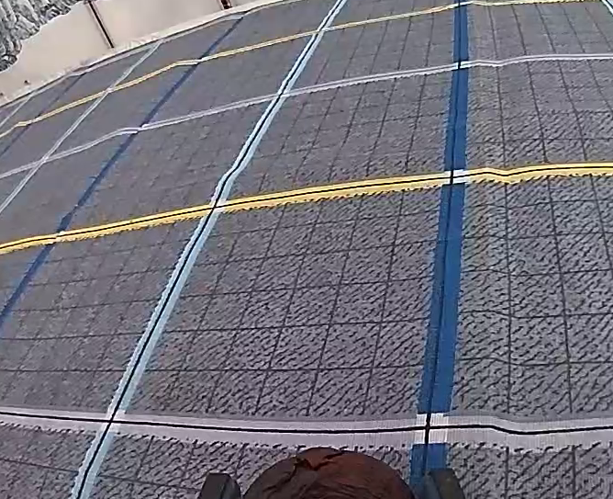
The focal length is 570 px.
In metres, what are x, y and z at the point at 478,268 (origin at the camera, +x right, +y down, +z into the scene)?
(0.053, 0.005, 0.169)

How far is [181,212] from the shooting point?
0.256m

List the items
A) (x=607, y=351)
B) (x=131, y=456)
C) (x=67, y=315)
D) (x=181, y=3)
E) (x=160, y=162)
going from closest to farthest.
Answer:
(x=607, y=351) < (x=131, y=456) < (x=67, y=315) < (x=160, y=162) < (x=181, y=3)

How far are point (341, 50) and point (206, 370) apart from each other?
0.829 ft

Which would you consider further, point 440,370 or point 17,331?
point 17,331

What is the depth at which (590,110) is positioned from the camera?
219 mm

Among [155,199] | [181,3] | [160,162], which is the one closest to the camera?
[155,199]

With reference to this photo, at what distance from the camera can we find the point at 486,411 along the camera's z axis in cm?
13.1

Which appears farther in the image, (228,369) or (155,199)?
(155,199)

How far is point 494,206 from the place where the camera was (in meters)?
0.189

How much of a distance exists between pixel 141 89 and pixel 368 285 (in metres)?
0.333

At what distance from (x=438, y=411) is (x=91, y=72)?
1.885 feet

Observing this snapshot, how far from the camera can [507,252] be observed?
0.558ft

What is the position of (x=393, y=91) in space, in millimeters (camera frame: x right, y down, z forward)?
(43, -82, 282)

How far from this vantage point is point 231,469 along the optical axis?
0.142 m

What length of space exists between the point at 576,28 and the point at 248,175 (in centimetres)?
21.1

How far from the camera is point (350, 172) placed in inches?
9.18

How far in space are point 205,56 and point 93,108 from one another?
10.6 centimetres

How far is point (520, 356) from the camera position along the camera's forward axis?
140 millimetres

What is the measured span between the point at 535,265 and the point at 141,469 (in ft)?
0.438

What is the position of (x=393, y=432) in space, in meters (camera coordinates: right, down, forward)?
(0.022, 0.046, 0.136)

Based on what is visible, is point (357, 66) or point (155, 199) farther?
point (357, 66)

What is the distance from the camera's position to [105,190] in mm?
307
